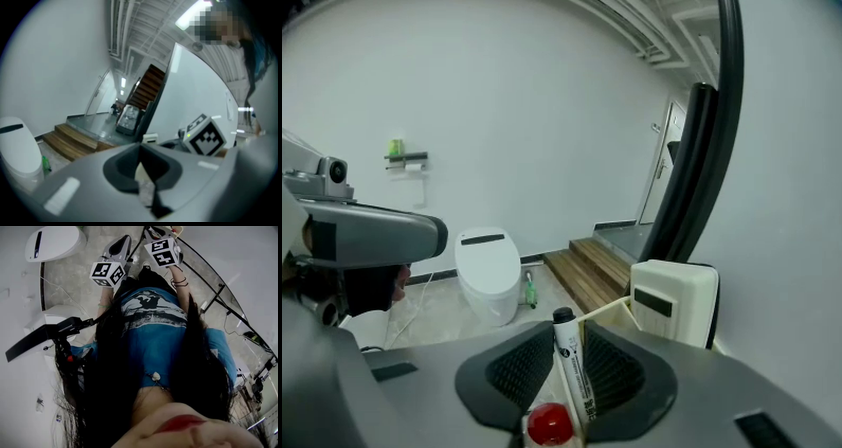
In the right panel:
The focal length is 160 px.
Of the surface at (544, 294) and the white marker at (572, 378), which sits deeper in the scene?
The surface at (544, 294).
Estimate the distance between the camera and the surface at (581, 117). No need to be exact.
1.3 meters.
Is the gap between the camera and the surface at (624, 118) smaller than 3.5 meters?
Yes.
hey which is further back, the surface at (554, 261) or the surface at (550, 117)
The surface at (554, 261).
Estimate the distance between the camera and the surface at (615, 166). No need to be exact.
1.8 meters.
Say the depth of the surface at (448, 161). No need to be exact.
1.0 meters.
